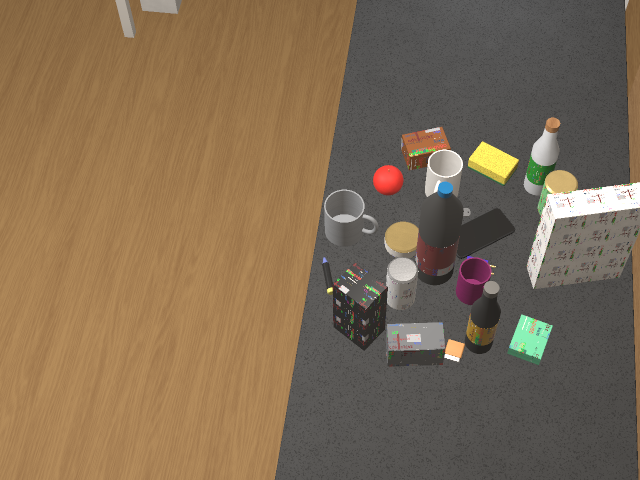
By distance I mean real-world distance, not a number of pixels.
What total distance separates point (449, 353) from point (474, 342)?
62 mm

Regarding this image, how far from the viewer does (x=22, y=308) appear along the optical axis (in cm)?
320.9

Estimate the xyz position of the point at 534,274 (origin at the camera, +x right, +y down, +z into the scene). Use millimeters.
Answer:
(471, 76, 2230)

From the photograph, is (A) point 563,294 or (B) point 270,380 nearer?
(A) point 563,294

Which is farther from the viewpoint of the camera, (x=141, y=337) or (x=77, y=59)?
(x=77, y=59)

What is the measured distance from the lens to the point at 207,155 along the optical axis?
3526mm

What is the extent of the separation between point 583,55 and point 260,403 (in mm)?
1349

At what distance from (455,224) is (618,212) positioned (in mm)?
325

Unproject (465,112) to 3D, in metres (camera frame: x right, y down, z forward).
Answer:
(0.363, -0.319, 2.535)

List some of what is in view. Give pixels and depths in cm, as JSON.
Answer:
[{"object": "plug", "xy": [454, 351], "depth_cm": 216.6}, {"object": "mug", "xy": [472, 279], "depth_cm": 226.8}]

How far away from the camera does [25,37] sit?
3.850 metres

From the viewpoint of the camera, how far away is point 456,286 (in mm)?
2241

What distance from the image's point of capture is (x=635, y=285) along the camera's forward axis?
8.852 ft

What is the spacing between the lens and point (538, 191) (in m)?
2.380

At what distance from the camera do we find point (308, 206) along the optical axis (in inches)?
133.89

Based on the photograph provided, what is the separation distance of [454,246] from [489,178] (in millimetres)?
332

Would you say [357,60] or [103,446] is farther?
[103,446]

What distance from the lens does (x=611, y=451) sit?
6.719 feet
